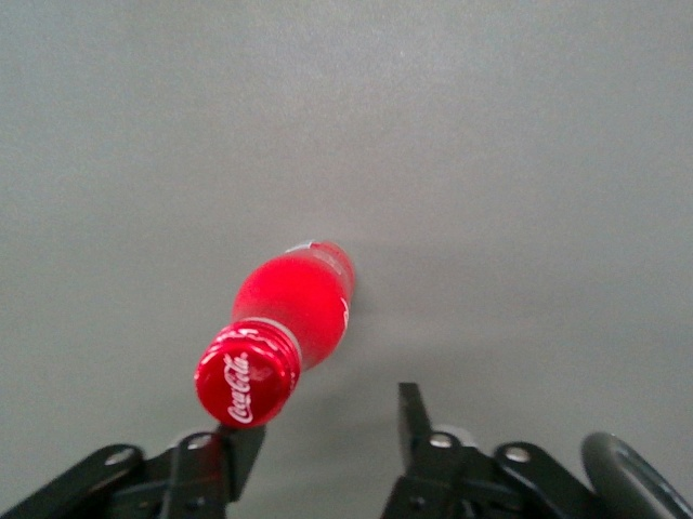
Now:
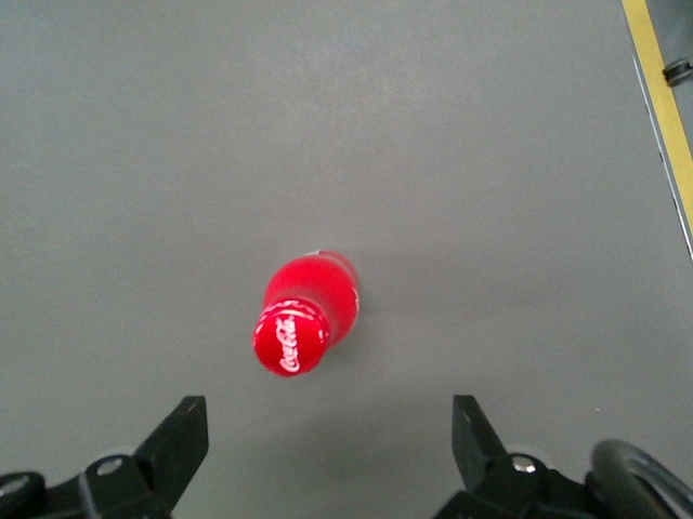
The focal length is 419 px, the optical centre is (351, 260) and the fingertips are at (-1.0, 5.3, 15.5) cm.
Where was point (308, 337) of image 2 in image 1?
[264, 381]
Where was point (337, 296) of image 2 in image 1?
[318, 311]
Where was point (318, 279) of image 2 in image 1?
[295, 292]
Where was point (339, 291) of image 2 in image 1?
[322, 303]
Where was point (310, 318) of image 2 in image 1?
[269, 355]
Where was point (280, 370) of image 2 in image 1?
[230, 420]
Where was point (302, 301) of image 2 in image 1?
[264, 328]
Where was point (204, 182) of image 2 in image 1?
[187, 154]
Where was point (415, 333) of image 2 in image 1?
[414, 337]
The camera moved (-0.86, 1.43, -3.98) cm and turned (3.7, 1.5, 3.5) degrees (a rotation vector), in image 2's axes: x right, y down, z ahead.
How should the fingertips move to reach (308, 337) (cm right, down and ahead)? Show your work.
Same point in image 1: (264, 381)
Lens distortion: small
Without the rotation = (264, 381) rotated by (-3.7, -1.5, -3.5) degrees = (259, 417)
Parallax in y = 417 − 337 = 80 px
Pixels from centre = 417 − 260 = 157 px
Depth = (focal length × move down − pixels from centre × move ahead) ÷ parallax = (419 × 1.43 − 157 × (-3.98)) ÷ 80 = (599.17 − (-624.86)) ÷ 80 = 1224.03 ÷ 80 = 15.3 cm
Right of the camera = (x − centre x) × depth ÷ focal length = (308 − 351) × 15.3 ÷ 419 = -1.6 cm
Down from the camera = (y − centre y) × depth ÷ focal length = (337 − 260) × 15.3 ÷ 419 = 2.8 cm
From the fingertips = (right, down, depth) − fingertips = (-1.6, 2.8, 15.3) − (-1.0, 5.3, 15.5) = (-0.6, -2.5, -0.2) cm
Between the fingers? no
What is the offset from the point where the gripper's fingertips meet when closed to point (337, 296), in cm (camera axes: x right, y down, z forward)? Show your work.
Same point in image 1: (318, 311)
Lens distortion: small
Without the rotation = (318, 311) rotated by (-3.7, -1.5, -3.5) degrees = (311, 341)
Parallax in y = 341 − 296 = 45 px
Pixels from centre = 341 − 260 = 81 px
Depth = (focal length × move down − pixels from centre × move ahead) ÷ parallax = (419 × 1.43 − 81 × (-3.98)) ÷ 45 = (599.17 − (-322.38)) ÷ 45 = 921.55 ÷ 45 = 20.5 cm
Right of the camera = (x − centre x) × depth ÷ focal length = (337 − 351) × 20.5 ÷ 419 = -0.7 cm
Down from the camera = (y − centre y) × depth ÷ focal length = (296 − 260) × 20.5 ÷ 419 = 1.8 cm
From the fingertips = (right, down, depth) − fingertips = (-0.7, 1.8, 20.5) − (-1.0, 5.3, 15.5) = (0.3, -3.5, 5.0) cm
Between the fingers? no
